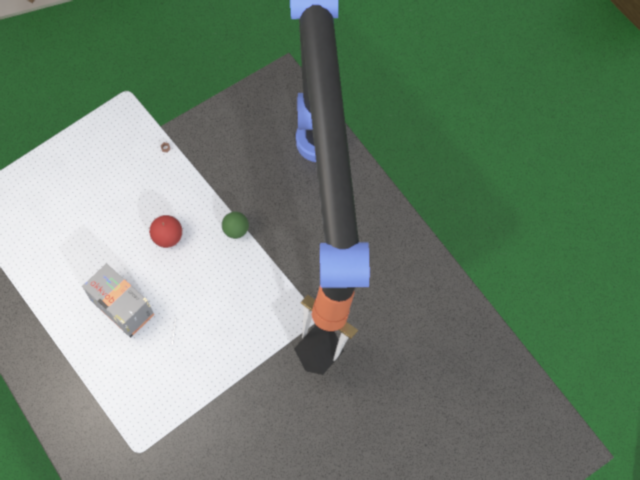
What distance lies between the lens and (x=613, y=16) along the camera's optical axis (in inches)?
133.67

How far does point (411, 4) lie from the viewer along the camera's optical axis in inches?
134.95

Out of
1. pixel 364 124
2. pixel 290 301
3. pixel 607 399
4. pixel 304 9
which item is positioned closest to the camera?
pixel 304 9

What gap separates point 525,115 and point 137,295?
1.66m

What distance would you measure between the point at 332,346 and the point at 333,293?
0.22 meters

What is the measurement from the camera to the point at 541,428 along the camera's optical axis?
78.19 inches

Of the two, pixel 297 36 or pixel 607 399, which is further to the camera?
pixel 297 36

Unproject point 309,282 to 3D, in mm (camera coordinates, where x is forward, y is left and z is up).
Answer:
(2117, 21, -87)

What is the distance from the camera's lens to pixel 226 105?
2.29 meters

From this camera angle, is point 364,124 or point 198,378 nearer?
point 198,378

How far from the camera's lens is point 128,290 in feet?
6.65

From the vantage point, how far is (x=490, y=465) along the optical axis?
77.12 inches

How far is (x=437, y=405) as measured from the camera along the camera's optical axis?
2008 mm

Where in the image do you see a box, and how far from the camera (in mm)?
[118,300], 2019 mm

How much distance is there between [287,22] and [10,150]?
3.202 ft

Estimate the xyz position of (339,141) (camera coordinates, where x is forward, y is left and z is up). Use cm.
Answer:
(175.7, -3.3, 16.7)

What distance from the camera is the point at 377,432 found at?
1.99m

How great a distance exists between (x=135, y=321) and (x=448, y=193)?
4.490 ft
